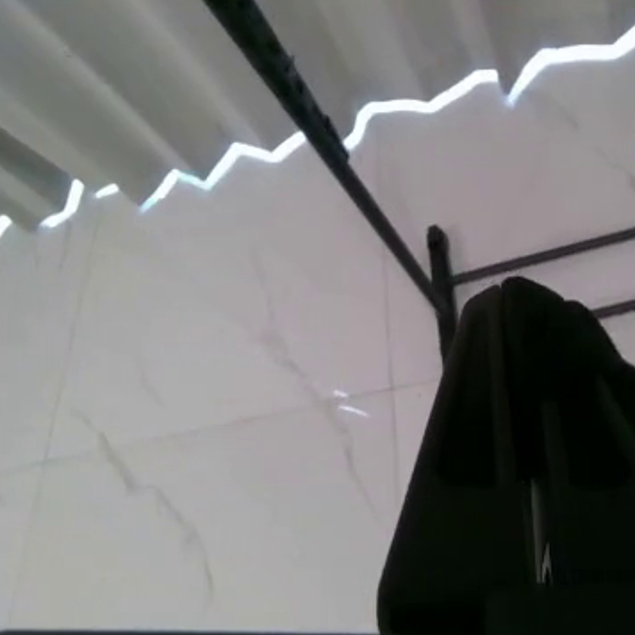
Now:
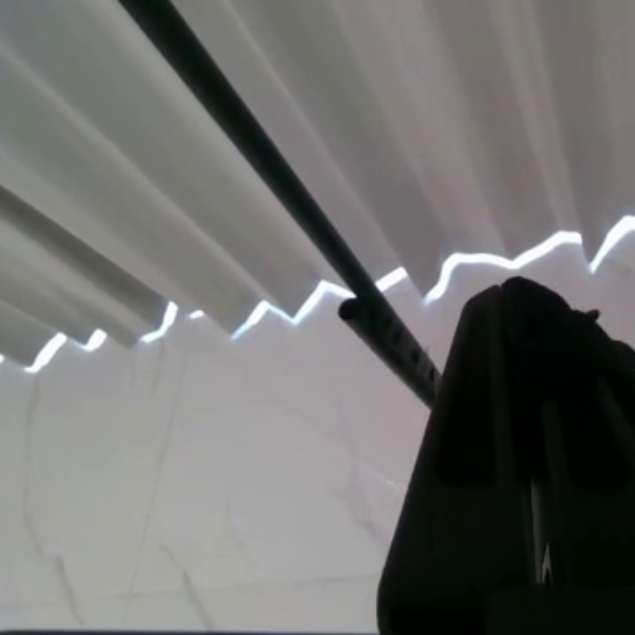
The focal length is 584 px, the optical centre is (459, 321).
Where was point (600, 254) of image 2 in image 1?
[517, 87]
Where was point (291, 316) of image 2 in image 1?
[203, 181]
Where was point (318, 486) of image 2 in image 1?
[237, 335]
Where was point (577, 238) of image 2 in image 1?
[493, 75]
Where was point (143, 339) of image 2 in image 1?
[46, 223]
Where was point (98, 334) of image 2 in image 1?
out of view
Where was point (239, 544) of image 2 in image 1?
[158, 401]
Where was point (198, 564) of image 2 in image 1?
[116, 425]
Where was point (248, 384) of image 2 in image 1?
[161, 250]
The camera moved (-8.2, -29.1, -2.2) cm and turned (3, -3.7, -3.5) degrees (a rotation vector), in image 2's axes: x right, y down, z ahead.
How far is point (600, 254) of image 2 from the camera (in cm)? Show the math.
Same point in image 1: (517, 87)
Lens distortion: small
With the camera's turn undone = (517, 87) rotated by (-3, 3.7, 3.5) degrees = (567, 125)
Parallax in y = 125 - 254 = -129 px
Pixels from centre = 125 - 321 = -196 px
Depth = (focal length * move down - pixels from centre * move ahead) / parallax = (584 * (-29.1) - (-196) * (-2.2)) / (-129) = (-16994.4 - 431.2) / (-129) = -17425.6 / (-129) = 135.1 cm
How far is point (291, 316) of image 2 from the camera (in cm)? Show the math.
Same point in image 1: (203, 181)
Lens distortion: small
With the camera's turn undone = (203, 181) rotated by (-3, 3.7, 3.5) degrees = (257, 202)
Parallax in y = 202 - 316 = -114 px
Pixels from centre = 202 - 321 = -119 px
Depth = (focal length * move down - pixels from centre * move ahead) / parallax = (584 * (-29.1) - (-119) * (-2.2)) / (-114) = (-16994.4 - 261.8) / (-114) = -17256.2 / (-114) = 151.4 cm
